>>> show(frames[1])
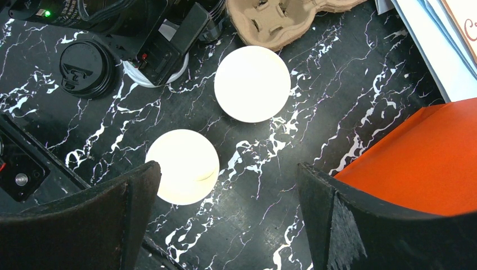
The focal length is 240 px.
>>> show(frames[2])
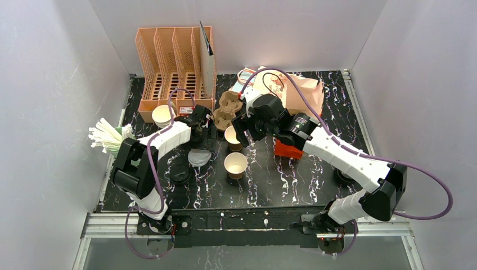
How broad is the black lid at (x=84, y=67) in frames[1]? 3.2 in
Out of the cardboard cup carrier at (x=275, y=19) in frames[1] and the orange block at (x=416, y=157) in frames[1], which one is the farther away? The cardboard cup carrier
